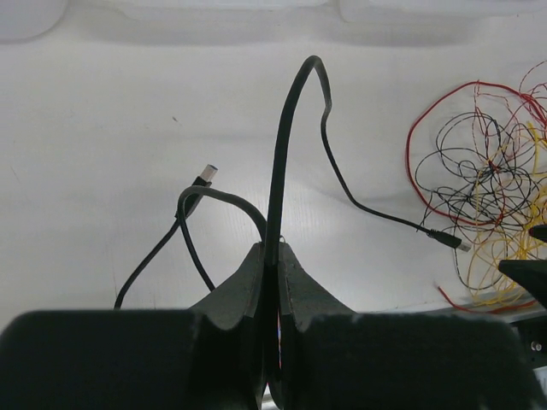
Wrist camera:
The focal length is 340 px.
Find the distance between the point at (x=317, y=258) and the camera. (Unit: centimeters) Its depth is about 43.5 centimeters.
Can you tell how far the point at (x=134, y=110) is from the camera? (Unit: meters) About 0.397 meters from the camera.
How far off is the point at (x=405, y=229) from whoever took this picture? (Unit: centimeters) 45.5 centimeters, roughly.
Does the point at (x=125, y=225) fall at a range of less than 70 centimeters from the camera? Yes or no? yes
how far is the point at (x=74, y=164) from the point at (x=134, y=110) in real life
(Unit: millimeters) It's about 93 millimeters.
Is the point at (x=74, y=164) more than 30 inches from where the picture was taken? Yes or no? no
